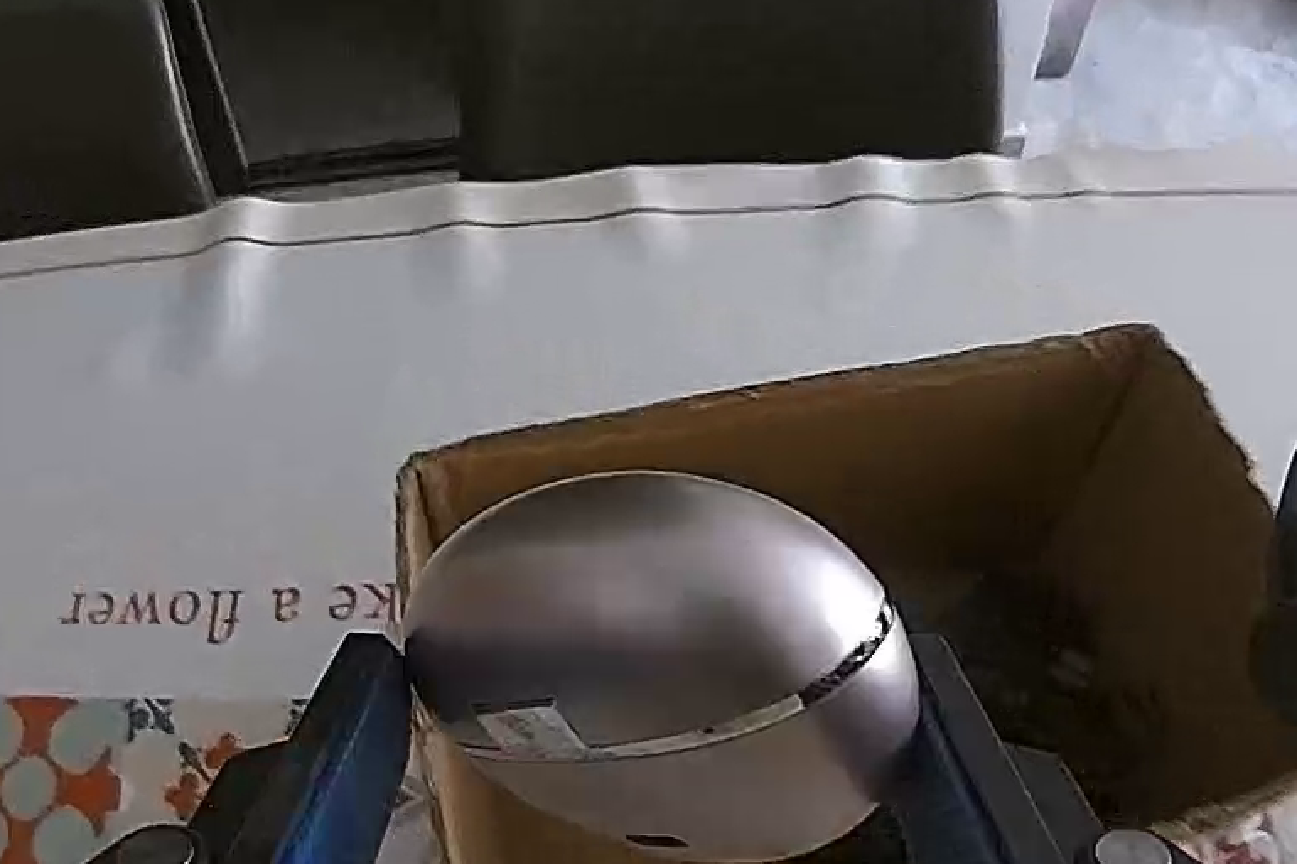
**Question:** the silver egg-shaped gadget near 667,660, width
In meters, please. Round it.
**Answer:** 0.05 meters

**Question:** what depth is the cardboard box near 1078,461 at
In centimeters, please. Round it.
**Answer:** 33 centimeters

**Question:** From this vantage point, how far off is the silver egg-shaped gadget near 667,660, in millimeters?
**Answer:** 89 millimeters

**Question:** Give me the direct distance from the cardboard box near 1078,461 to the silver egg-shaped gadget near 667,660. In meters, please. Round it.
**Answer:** 0.28 meters

